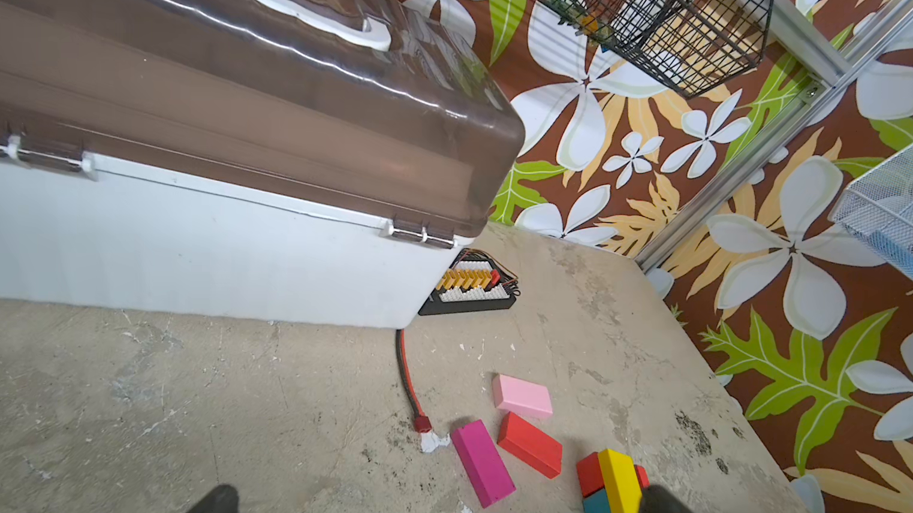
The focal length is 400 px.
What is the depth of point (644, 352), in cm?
59.6
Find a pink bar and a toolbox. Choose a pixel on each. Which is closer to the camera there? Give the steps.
Pink bar: at (523, 395), depth ≈ 40.6 cm
Toolbox: at (178, 239), depth ≈ 25.2 cm
Compare the depths: 25.2 < 40.6
Closer: toolbox
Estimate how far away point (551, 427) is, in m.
0.42
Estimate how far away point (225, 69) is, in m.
0.20
